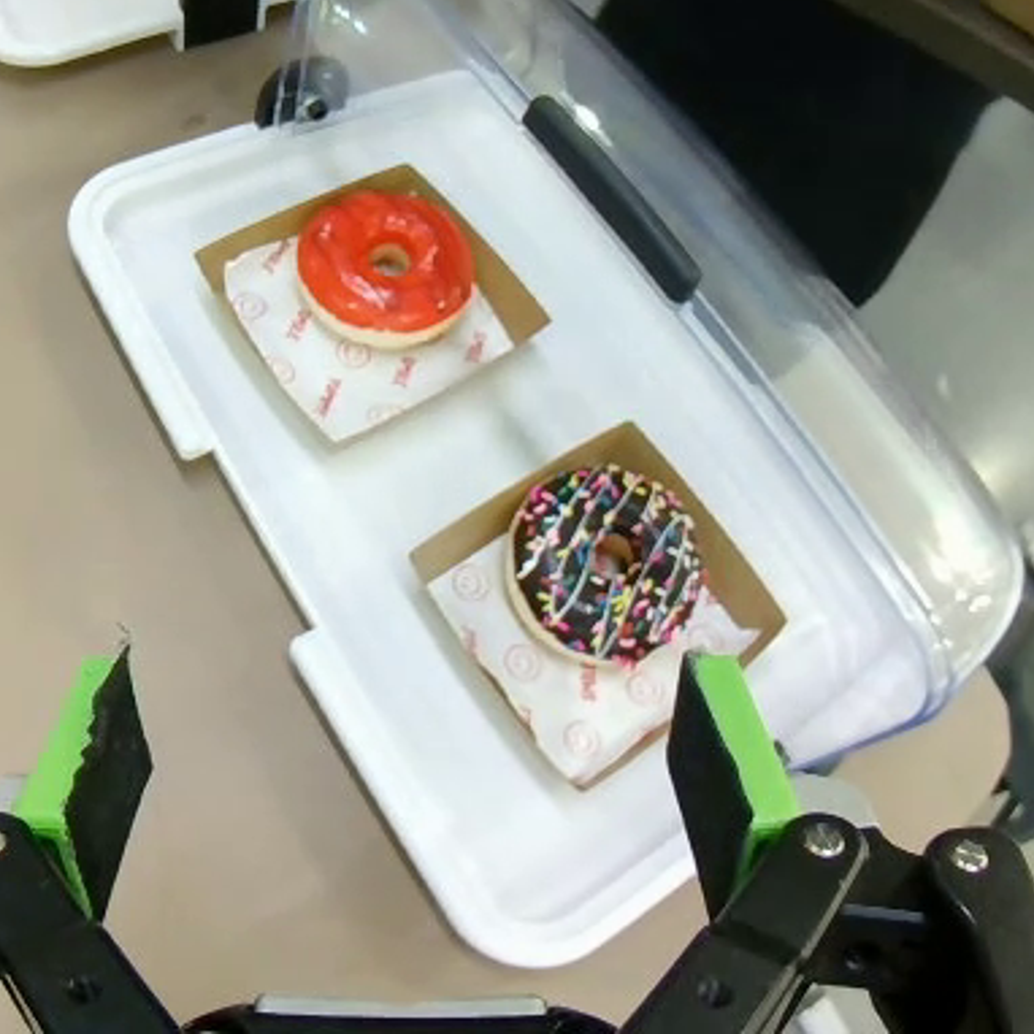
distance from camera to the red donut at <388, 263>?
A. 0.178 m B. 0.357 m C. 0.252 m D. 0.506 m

D. 0.506 m

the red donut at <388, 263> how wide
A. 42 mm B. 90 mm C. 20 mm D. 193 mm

B. 90 mm

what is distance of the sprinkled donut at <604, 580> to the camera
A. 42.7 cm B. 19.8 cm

A. 42.7 cm

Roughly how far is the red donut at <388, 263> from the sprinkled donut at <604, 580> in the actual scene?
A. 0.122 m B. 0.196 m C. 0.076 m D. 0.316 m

B. 0.196 m

